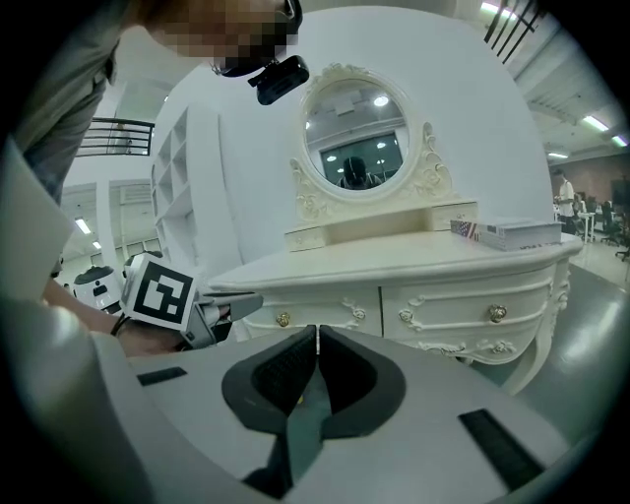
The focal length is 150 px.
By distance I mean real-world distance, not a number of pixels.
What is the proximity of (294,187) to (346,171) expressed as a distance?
10.05 inches

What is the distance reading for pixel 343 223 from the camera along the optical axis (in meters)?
0.54

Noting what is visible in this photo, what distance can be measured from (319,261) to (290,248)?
274 millimetres

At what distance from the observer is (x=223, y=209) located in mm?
834

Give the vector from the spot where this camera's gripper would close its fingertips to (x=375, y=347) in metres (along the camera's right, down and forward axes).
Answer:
(0.038, -0.001, -0.035)

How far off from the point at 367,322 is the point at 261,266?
0.35 m

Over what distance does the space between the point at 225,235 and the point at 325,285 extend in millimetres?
848

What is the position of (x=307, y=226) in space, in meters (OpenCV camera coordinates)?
(-0.044, -0.103, 0.557)

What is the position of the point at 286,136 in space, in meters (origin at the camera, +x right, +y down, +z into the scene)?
(-0.163, -0.594, 0.627)

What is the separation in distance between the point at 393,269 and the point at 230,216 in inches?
39.37

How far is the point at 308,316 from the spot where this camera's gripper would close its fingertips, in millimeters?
212

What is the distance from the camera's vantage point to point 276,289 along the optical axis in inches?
11.45

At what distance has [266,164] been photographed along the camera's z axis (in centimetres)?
70.9

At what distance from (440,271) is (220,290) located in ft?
1.70

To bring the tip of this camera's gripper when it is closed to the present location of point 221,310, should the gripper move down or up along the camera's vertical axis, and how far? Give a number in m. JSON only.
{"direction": "down", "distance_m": 0.022}

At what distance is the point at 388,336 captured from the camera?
255mm

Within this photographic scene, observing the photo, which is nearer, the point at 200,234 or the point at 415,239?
the point at 415,239

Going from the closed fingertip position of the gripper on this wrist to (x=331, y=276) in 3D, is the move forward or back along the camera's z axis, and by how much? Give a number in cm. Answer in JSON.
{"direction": "forward", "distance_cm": 14.8}

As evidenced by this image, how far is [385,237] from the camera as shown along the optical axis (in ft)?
1.65

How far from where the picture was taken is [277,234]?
2.572ft

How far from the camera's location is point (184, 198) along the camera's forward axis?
771 millimetres

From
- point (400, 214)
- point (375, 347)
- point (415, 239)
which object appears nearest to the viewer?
point (375, 347)

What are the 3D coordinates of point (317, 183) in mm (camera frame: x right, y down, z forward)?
(-8, -305, 607)

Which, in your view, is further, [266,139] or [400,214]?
[266,139]

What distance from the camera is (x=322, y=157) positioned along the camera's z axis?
61.7 cm

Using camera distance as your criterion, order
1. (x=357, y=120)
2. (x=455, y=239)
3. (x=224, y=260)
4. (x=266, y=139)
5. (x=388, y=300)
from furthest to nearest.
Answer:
(x=224, y=260), (x=266, y=139), (x=357, y=120), (x=455, y=239), (x=388, y=300)

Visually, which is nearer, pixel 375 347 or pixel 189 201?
pixel 375 347
